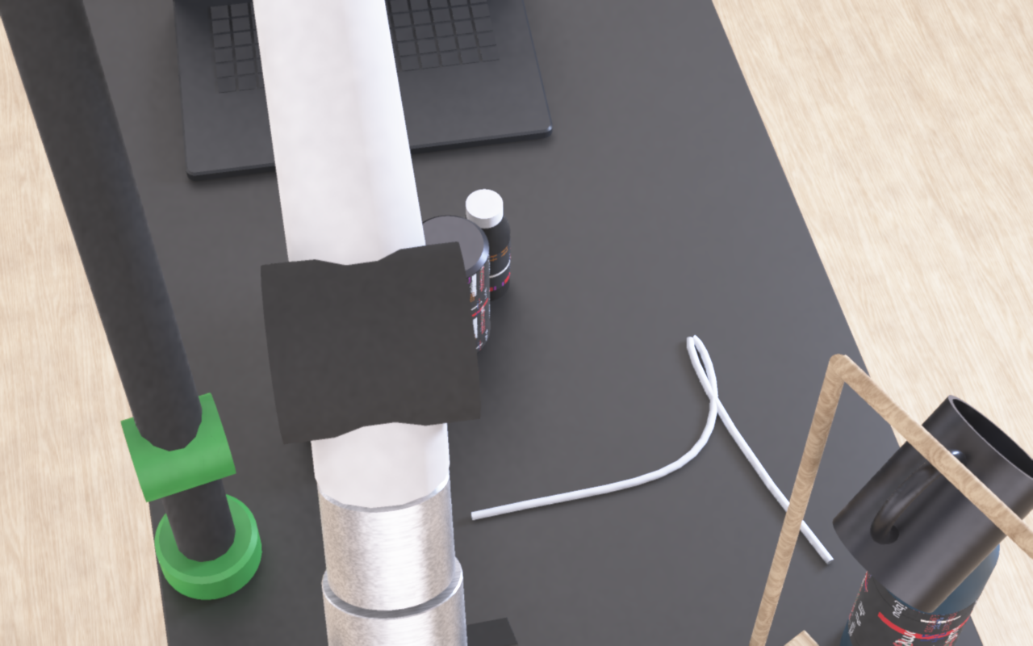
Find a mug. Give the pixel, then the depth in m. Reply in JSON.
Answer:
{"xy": [930, 513], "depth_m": 0.889}

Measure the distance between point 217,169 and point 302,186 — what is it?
77.0cm

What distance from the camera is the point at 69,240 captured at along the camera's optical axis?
8.787ft

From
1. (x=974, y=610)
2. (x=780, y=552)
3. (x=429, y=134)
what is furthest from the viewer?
(x=974, y=610)

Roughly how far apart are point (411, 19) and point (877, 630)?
75.9 cm

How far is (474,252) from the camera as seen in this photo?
53.37 inches

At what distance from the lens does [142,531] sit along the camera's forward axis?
239.3cm

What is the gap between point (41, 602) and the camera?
2331 millimetres

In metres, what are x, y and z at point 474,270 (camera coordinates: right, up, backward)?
(-0.033, 0.041, -1.349)

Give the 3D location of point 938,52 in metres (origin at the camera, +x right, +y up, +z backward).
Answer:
(0.712, 0.457, -2.914)

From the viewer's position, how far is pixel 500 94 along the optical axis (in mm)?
1596

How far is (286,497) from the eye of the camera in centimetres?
136.9

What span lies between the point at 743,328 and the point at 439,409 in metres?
0.73

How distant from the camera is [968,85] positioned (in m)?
2.87

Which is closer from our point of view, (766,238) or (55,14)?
(55,14)

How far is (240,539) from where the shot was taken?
51.55 inches

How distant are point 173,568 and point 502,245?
372 millimetres

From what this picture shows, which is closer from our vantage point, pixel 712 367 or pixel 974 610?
pixel 712 367
